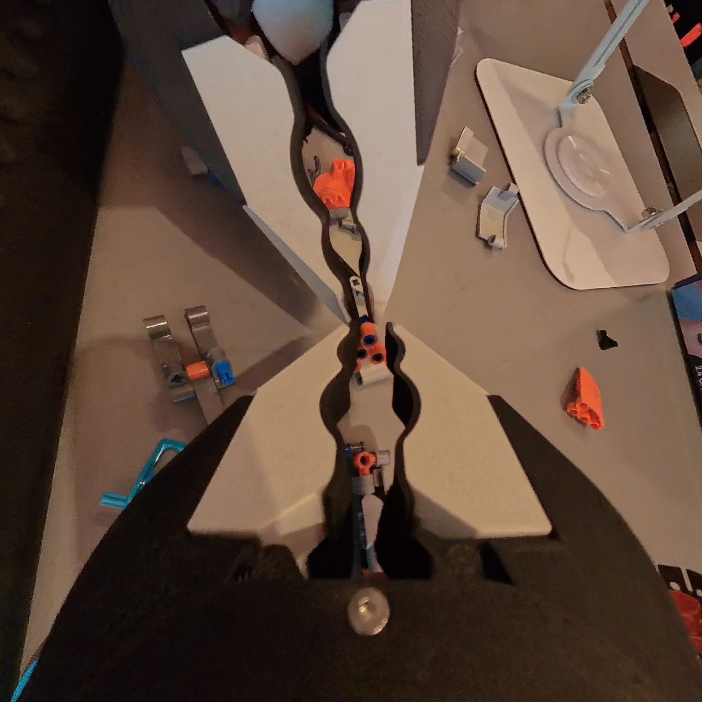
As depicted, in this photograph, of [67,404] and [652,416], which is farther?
[652,416]

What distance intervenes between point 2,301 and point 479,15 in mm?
442

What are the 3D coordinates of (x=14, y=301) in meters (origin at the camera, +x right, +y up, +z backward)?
(-0.118, 0.017, -0.137)

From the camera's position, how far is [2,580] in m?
0.12

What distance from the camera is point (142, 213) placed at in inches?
7.14

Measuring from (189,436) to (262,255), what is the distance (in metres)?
0.10

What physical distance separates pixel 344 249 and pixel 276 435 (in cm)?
15.4

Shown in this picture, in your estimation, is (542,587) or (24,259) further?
(24,259)

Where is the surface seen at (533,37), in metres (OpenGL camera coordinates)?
(0.191, 0.323, -0.372)

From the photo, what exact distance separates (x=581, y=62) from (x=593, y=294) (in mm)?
302

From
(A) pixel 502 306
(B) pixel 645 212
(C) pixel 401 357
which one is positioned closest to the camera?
(C) pixel 401 357

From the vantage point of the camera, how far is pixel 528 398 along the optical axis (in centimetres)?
22.7

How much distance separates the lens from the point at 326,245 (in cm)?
13.9

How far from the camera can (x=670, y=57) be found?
500mm

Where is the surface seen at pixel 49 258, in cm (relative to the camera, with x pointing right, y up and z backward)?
(-11.5, 3.5, -14.8)

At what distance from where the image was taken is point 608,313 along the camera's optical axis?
0.923 ft

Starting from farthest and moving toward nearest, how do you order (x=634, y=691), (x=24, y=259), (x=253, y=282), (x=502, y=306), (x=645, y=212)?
(x=645, y=212) > (x=502, y=306) > (x=253, y=282) > (x=24, y=259) > (x=634, y=691)

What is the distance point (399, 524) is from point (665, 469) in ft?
0.74

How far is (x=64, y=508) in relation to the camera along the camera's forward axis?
138 millimetres

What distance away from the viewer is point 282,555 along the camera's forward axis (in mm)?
59

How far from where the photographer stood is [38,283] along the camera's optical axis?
143 mm

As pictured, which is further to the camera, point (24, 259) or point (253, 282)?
point (253, 282)

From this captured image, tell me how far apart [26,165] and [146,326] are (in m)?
0.08
